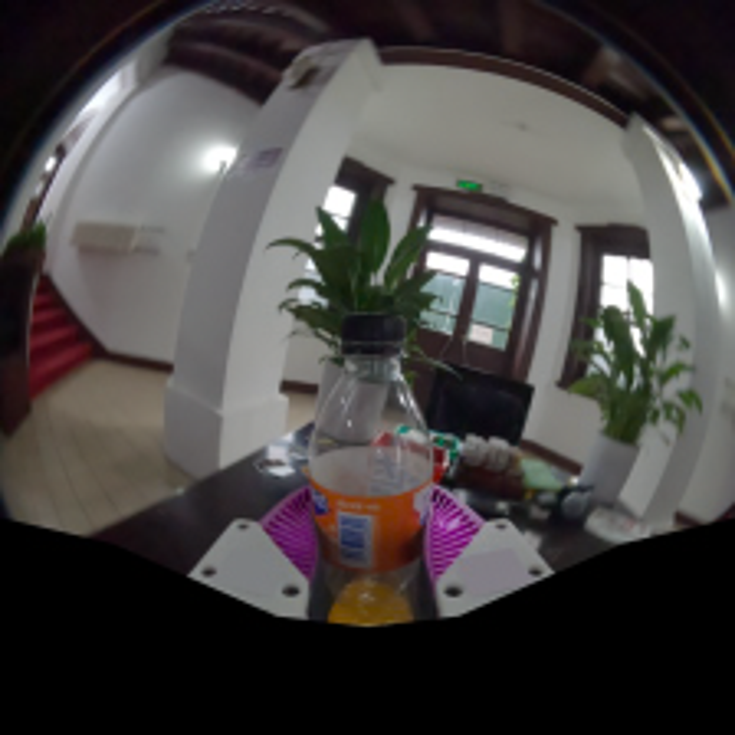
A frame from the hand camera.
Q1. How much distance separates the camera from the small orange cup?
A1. no small orange cup visible

Q2. How far back from the lens is the spot at (x=536, y=195)?
A2. about 2.80 m

Q3. Where in the image do you see the bottle, and how far from the camera (in meters)?
A3. (x=372, y=493), 0.09 m

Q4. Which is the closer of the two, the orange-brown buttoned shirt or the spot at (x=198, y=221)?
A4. not found

Q5. How far into the scene is the spot at (x=385, y=123), counting from the camera?
A5. about 2.38 m

